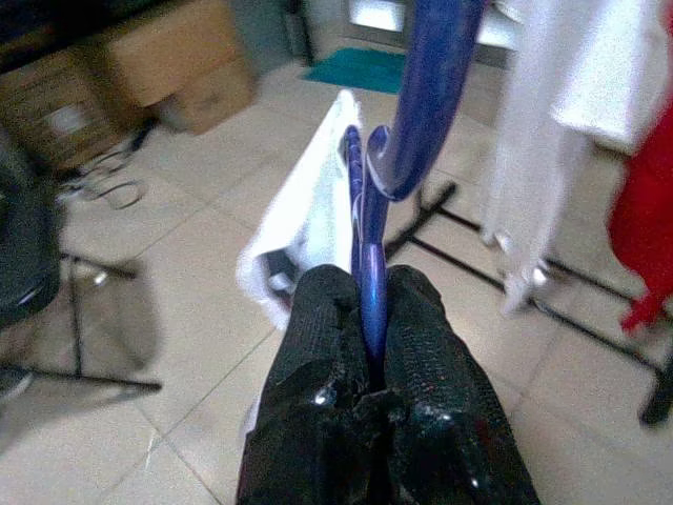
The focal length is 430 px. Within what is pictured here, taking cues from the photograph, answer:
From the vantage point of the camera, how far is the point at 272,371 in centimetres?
6.8

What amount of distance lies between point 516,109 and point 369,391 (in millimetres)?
814

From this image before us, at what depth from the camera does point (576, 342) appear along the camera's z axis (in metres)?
0.909

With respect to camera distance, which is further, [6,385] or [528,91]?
[6,385]

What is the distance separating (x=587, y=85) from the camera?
0.521m

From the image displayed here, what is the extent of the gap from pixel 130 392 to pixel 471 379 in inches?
43.89

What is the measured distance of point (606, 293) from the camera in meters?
0.989

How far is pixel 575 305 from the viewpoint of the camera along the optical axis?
3.210 feet

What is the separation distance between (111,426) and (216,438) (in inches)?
10.28

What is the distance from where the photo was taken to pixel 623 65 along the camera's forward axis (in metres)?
0.527

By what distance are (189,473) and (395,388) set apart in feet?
3.150

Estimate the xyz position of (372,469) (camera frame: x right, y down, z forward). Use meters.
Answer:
(0.005, 0.032, 0.061)

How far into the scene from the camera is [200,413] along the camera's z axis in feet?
3.048

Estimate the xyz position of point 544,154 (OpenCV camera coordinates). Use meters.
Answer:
(0.327, -0.146, 0.672)

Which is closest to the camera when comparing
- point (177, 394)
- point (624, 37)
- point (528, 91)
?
point (624, 37)

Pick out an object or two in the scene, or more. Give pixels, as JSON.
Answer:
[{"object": "blue hanger", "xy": [370, 283]}]

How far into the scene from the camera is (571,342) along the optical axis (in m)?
0.907

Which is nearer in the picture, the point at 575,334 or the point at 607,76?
the point at 607,76
